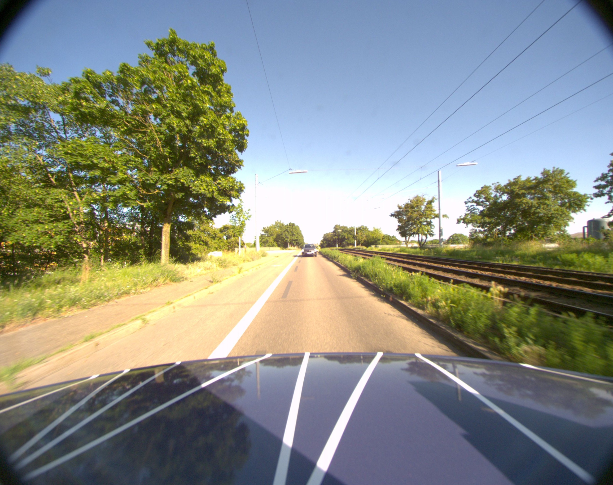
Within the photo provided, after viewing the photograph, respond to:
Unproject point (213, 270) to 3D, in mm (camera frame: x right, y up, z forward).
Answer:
(-5369, -1475, 12254)

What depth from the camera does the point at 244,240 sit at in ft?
111

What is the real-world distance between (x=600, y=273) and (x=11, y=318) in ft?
54.7

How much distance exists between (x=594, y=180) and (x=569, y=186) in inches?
693

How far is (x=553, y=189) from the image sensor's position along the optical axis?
22.7 m

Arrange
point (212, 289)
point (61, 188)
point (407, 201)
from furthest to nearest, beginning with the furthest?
point (407, 201), point (61, 188), point (212, 289)

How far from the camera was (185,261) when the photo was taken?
1781 cm

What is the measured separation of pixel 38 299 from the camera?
16.4 feet

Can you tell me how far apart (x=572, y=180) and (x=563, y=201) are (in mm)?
2556

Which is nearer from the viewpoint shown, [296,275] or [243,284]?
[243,284]

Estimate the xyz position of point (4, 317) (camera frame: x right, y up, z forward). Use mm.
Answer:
(-6002, -1441, 4256)

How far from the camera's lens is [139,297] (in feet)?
22.3

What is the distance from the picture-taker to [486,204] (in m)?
33.9

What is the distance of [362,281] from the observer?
8553mm

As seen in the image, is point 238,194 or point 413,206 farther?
point 413,206

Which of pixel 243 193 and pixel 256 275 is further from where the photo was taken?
pixel 256 275

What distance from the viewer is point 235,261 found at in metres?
15.6

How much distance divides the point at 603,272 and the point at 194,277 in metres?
16.2

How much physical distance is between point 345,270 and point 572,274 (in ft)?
28.4

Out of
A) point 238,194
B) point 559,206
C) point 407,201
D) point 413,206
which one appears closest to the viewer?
point 238,194

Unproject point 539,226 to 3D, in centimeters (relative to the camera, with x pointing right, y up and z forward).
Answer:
(2739, 215, 2541)

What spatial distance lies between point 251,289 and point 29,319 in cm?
535

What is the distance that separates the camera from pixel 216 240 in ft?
104
